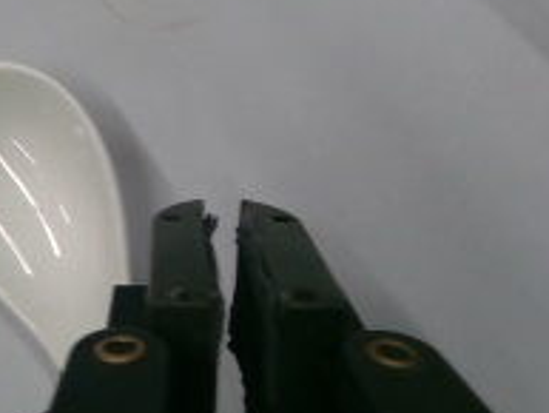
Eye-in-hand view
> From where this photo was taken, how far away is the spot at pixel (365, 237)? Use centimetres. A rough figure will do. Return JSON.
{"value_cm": 14}
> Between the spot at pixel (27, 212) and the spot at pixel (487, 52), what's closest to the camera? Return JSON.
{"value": "spot at pixel (27, 212)"}
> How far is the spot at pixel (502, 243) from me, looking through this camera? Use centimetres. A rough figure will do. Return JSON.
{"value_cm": 14}
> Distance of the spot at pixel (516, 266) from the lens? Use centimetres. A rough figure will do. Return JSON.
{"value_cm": 13}
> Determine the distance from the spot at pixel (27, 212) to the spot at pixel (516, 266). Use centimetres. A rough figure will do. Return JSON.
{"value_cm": 10}
